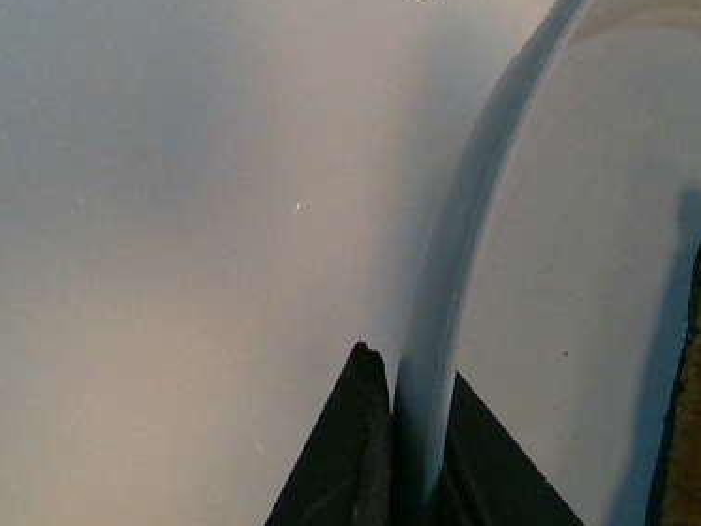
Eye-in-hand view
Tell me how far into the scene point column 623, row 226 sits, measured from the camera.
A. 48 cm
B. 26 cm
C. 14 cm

C

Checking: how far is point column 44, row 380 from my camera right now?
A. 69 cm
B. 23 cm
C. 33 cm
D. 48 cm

C

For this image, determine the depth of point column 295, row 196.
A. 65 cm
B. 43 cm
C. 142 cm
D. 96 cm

B

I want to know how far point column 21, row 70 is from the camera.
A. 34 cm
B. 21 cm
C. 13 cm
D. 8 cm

A

